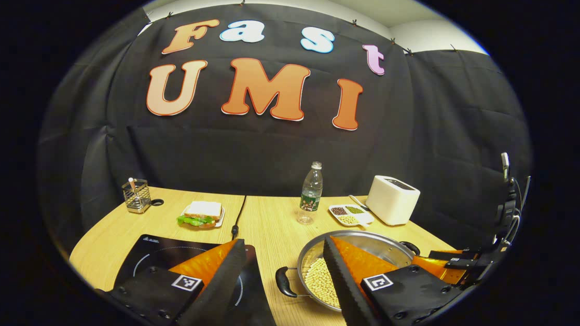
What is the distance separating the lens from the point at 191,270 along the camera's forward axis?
72mm

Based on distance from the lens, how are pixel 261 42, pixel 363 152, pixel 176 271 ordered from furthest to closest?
pixel 363 152 > pixel 261 42 > pixel 176 271

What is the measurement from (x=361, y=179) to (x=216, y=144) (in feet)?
2.432

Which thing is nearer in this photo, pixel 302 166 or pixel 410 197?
pixel 410 197

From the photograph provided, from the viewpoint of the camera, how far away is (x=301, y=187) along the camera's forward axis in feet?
2.549

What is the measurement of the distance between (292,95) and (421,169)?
2.408 ft

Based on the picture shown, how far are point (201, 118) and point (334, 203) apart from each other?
0.716 metres

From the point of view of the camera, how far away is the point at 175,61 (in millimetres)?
482

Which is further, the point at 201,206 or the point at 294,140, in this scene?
the point at 294,140

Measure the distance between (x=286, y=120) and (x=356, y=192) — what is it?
0.560 metres

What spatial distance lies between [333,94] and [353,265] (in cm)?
73.8

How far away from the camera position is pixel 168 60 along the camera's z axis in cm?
47.0

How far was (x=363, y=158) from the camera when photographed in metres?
0.792

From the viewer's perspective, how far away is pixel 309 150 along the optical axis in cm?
72.8

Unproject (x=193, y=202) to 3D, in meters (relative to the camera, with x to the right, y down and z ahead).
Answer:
(-0.318, 0.150, 0.468)

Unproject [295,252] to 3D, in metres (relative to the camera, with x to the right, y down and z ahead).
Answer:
(0.018, 0.262, 0.372)

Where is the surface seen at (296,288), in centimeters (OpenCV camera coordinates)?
(1.7, 27.0, 22.8)

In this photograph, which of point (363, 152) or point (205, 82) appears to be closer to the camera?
point (205, 82)

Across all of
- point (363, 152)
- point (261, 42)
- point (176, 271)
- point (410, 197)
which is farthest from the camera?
point (363, 152)

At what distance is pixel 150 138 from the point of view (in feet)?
1.859

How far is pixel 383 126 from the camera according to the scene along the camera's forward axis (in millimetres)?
766

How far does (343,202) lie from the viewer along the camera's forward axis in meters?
0.718

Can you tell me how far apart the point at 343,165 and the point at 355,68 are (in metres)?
0.558
